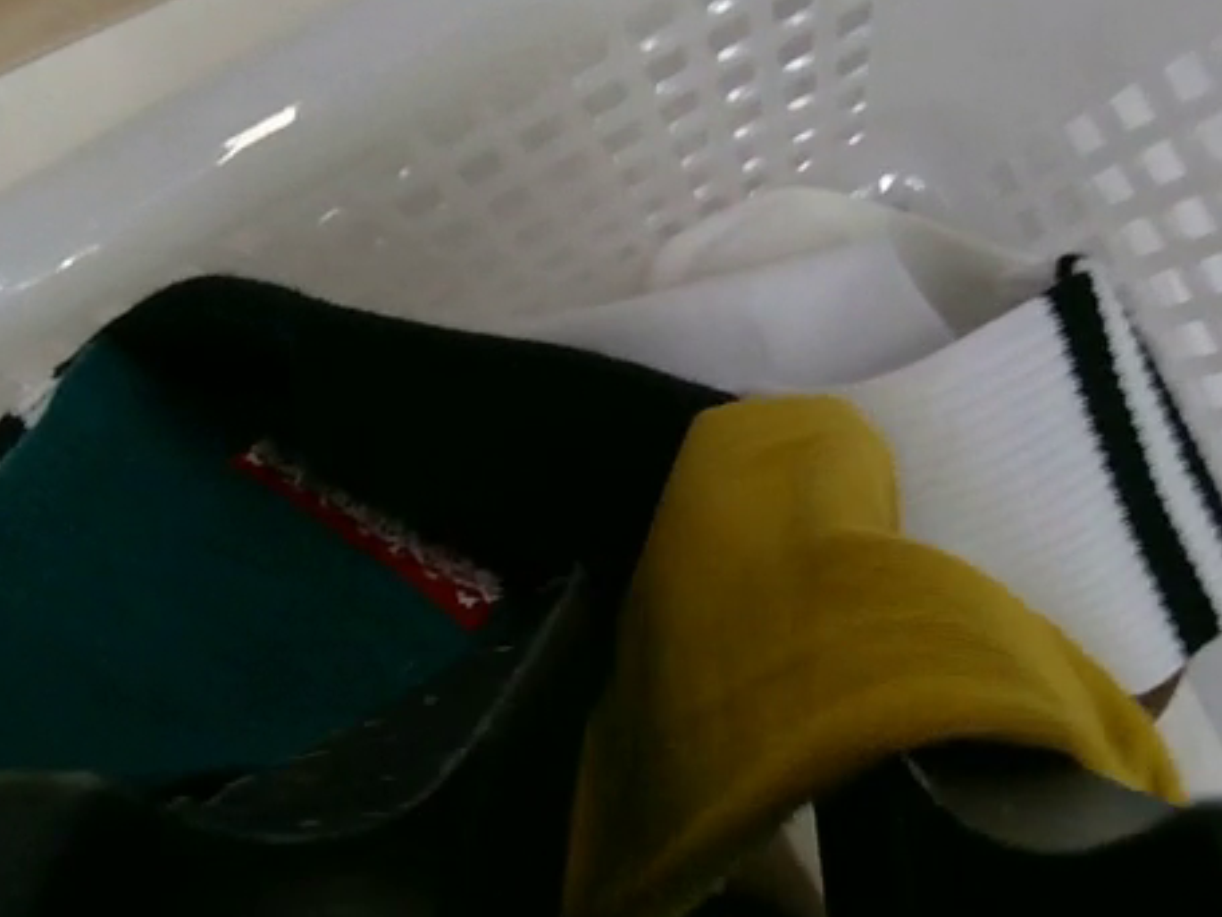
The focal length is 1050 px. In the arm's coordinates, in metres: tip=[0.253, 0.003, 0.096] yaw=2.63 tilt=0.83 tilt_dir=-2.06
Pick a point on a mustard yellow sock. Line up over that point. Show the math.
Mustard yellow sock: pixel (799, 588)
Going straight down, the gripper lands at: (691, 577)
Gap right in the image ≈ 0.013 m
Gap up in the image ≈ 0.005 m
Image right, in the arm's axes = (cos(yaw), sin(yaw)) = (cos(2.63), sin(2.63)) = (-0.872, 0.490)
Image up, in the arm's axes = (-sin(yaw), cos(yaw)) = (-0.490, -0.872)
Move = gap right × image right + gap up × image up = 0.013 × (-0.872, 0.490) + 0.005 × (-0.490, -0.872) = (-0.014, 0.002) m
Goal = tip + move = (0.253, 0.003) + (-0.014, 0.002) = (0.239, 0.005) m
Length of the move = √((-0.014)² + 0.002²) = 0.014 m
Lined up already (within 0.02 m)? 0.014 < 0.02, so yes
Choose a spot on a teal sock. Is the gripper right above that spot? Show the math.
Teal sock: pixel (129, 615)
Going straight down, the gripper lands at: (691, 577)
Gap right in the image ≈ -0.069 m
Gap up in the image ≈ -0.002 m
Image right, in the arm's axes = (cos(yaw), sin(yaw)) = (cos(2.63), sin(2.63)) = (-0.872, 0.490)
Image up, in the arm's axes = (-sin(yaw), cos(yaw)) = (-0.490, -0.872)
Move = gap right × image right + gap up × image up = -0.069 × (-0.872, 0.490) + (-0.002) × (-0.490, -0.872) = (0.061, -0.032) m
Goal = tip + move = (0.253, 0.003) + (0.061, -0.032) = (0.314, -0.029) m
Length of the move = √(0.061² + (-0.032)²) = 0.069 m
Lined up (within 0.02 m)? 0.069 ≥ 0.02, so no
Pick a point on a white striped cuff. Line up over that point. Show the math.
White striped cuff: pixel (1067, 454)
Going straight down, the gripper lands at: (691, 577)
Gap right in the image ≈ 0.057 m
Gap up in the image ≈ 0.016 m
Image right, in the arm's axes = (cos(yaw), sin(yaw)) = (cos(2.63), sin(2.63)) = (-0.872, 0.490)
Image up, in the arm's axes = (-sin(yaw), cos(yaw)) = (-0.490, -0.872)
Move = gap right × image right + gap up × image up = 0.057 × (-0.872, 0.490) + 0.016 × (-0.490, -0.872) = (-0.058, 0.014) m
Goal = tip + move = (0.253, 0.003) + (-0.058, 0.014) = (0.195, 0.017) m
Length of the move = √((-0.058)² + 0.014²) = 0.060 m
Lined up already (within 0.02 m)? 0.060 ≥ 0.02, so no
